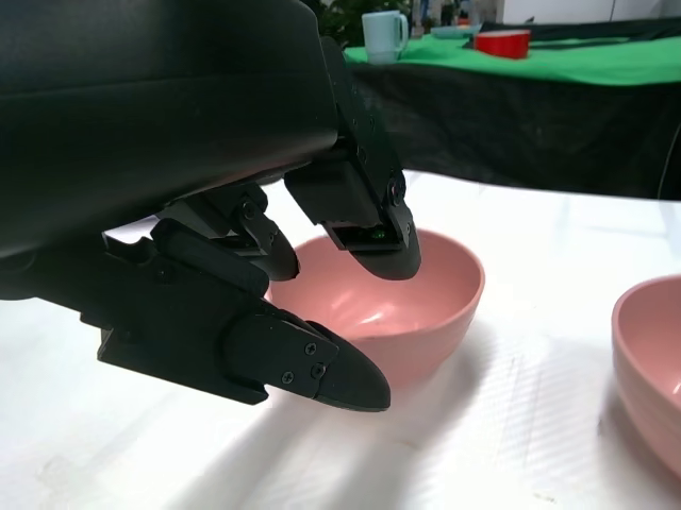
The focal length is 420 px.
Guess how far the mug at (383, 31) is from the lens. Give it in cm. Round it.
about 79 centimeters
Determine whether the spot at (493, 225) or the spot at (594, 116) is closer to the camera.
the spot at (493, 225)
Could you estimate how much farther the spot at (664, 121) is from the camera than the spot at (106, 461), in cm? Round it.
about 42 centimeters
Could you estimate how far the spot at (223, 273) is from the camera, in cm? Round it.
about 10 centimeters
